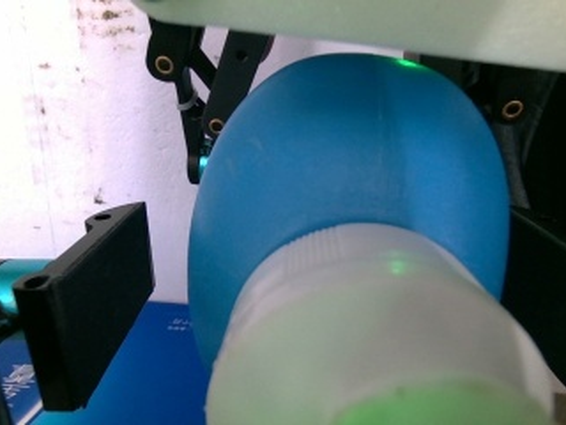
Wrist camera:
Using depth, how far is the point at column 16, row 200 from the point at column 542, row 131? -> Just about 44.4 centimeters.
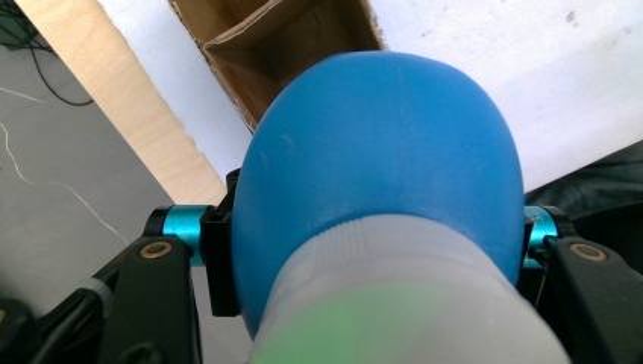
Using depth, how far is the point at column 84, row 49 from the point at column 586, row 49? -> Just about 53.9 centimeters.
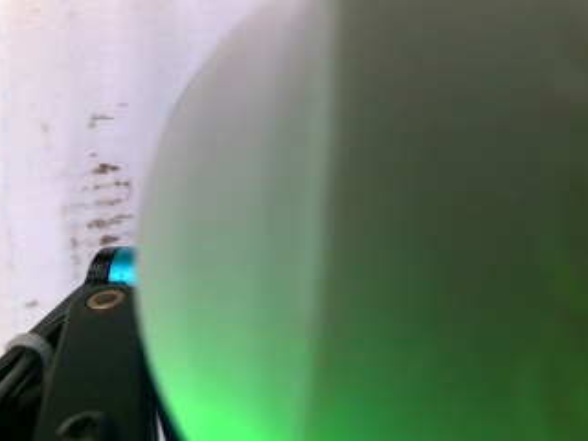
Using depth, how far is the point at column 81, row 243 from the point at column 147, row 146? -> Just about 7.4 centimeters.
